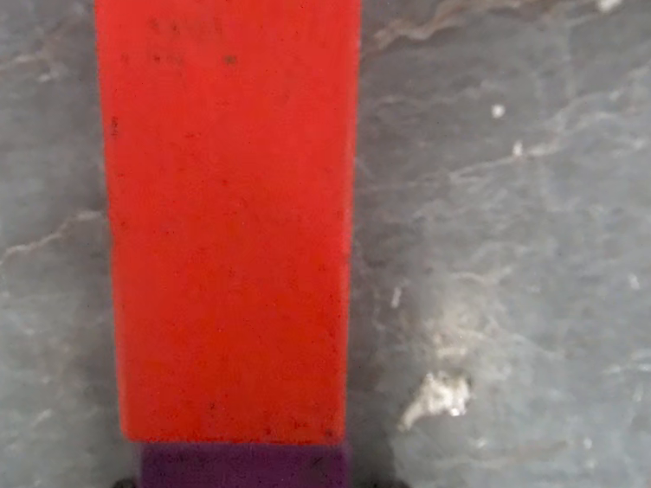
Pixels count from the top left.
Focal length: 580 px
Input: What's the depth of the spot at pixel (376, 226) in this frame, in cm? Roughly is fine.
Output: 9 cm.
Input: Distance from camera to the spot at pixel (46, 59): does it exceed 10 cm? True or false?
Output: False.
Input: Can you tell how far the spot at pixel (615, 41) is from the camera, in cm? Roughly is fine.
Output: 8 cm.
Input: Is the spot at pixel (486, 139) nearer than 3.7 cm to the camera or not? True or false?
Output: False.
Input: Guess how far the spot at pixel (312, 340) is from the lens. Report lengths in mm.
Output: 74 mm.
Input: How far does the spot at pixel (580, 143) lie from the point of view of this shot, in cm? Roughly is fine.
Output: 8 cm.
